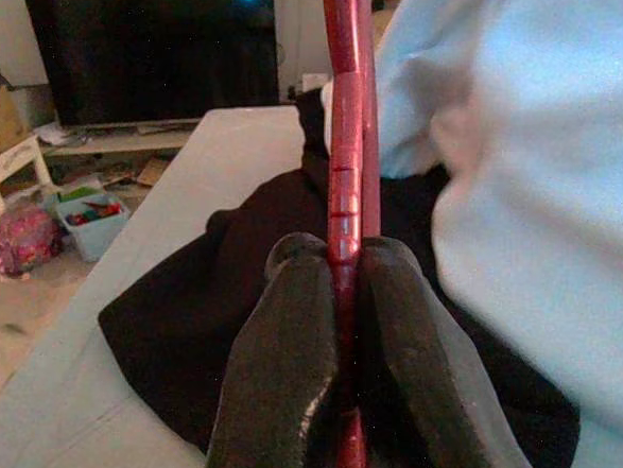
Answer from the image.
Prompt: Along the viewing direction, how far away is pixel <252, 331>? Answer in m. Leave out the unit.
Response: 0.07

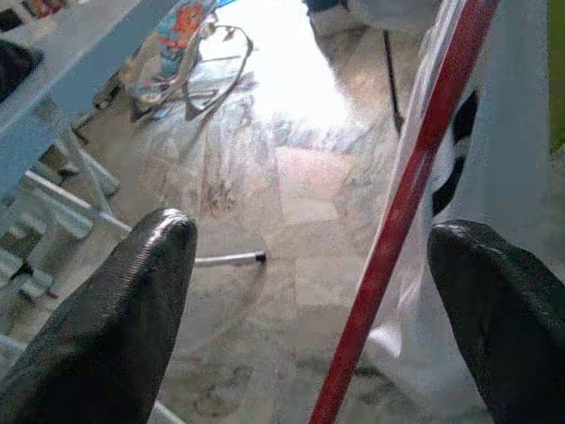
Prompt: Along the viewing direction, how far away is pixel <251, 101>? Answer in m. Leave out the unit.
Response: 1.63

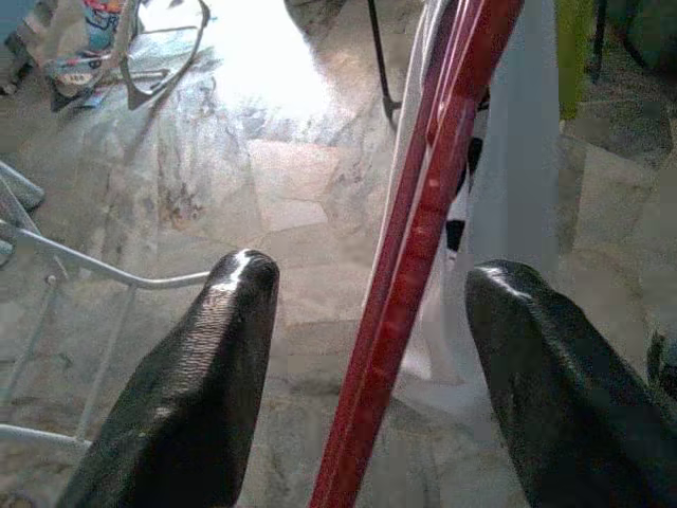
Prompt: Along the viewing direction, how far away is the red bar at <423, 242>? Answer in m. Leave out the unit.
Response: 0.10

